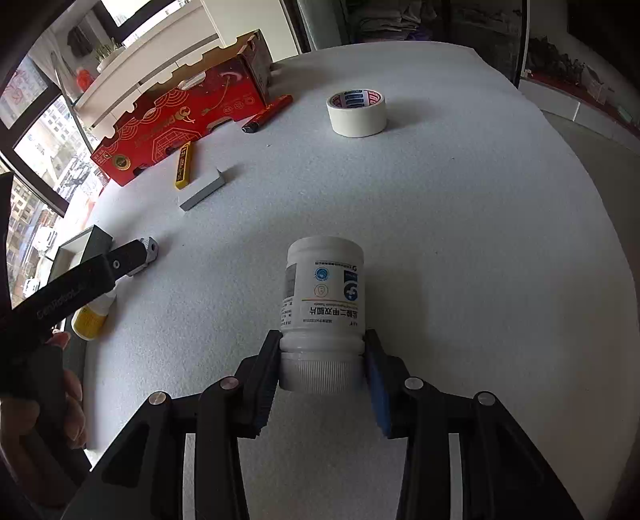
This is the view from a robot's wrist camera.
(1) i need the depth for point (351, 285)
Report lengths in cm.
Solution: 10.7
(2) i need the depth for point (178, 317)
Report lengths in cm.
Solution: 16.3
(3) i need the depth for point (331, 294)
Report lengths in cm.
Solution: 10.2
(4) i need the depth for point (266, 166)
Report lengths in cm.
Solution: 20.5
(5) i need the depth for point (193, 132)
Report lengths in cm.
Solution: 26.1
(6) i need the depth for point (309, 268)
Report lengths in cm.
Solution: 10.6
